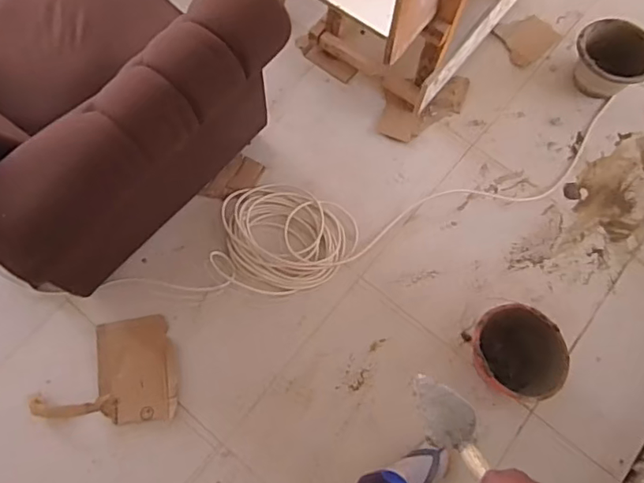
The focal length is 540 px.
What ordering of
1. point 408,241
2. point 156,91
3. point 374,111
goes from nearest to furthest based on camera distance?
point 156,91, point 408,241, point 374,111

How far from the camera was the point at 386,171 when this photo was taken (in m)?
1.815

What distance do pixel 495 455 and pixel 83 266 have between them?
4.017ft

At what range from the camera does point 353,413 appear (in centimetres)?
150.9

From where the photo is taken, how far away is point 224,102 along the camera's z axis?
1.190m

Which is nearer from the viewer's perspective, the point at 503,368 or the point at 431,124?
the point at 503,368

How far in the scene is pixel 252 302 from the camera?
1579mm

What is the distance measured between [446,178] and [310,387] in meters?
0.795

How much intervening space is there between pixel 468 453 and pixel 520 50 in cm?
162.0

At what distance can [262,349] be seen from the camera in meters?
1.544

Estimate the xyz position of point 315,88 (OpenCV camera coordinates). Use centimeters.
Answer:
(-2.4, -53.9, 190.4)

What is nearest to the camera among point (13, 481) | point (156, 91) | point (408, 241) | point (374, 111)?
point (156, 91)

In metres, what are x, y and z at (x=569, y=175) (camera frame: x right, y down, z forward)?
(0.824, -0.219, 1.795)

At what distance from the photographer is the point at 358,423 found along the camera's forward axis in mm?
1501

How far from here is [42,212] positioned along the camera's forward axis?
43.68 inches

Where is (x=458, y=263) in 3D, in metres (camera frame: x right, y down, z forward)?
(0.426, 0.070, 1.676)

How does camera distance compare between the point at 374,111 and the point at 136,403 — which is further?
the point at 374,111

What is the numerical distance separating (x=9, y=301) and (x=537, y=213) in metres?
1.647

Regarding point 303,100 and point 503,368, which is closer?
point 503,368

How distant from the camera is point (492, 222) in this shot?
5.658ft

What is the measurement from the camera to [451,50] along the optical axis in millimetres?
1717

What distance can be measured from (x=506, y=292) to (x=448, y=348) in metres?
0.260

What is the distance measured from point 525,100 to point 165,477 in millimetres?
1670
